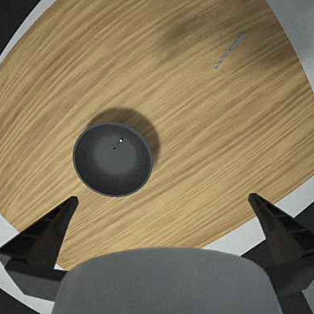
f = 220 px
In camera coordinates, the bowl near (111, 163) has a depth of 28.5 centimetres.
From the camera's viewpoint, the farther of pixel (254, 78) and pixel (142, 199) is pixel (142, 199).
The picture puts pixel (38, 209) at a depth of 32.4 centimetres.
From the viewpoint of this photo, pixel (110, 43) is 22.9 centimetres away.
